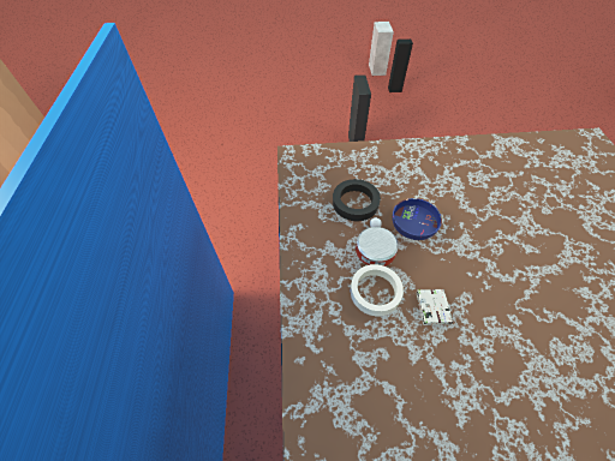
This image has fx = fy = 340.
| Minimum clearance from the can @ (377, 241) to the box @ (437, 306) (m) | 0.077 m |
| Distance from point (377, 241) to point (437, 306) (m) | 0.168 m |
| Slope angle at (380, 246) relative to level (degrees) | 0 degrees |
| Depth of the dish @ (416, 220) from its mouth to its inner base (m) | 0.019 m |
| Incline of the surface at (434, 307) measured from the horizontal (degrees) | 0 degrees |
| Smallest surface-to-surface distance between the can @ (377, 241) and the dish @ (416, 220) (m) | 0.029 m |
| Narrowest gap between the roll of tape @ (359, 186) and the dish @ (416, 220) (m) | 0.034 m |
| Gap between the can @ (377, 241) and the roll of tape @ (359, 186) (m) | 0.042 m |
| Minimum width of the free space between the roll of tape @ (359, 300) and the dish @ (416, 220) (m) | 0.103 m |
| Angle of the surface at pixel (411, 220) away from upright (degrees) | 90 degrees |
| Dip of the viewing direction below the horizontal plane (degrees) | 54 degrees |
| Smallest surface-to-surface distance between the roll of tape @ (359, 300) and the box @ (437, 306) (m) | 0.031 m |
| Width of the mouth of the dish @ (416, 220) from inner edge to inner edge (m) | 0.102 m |
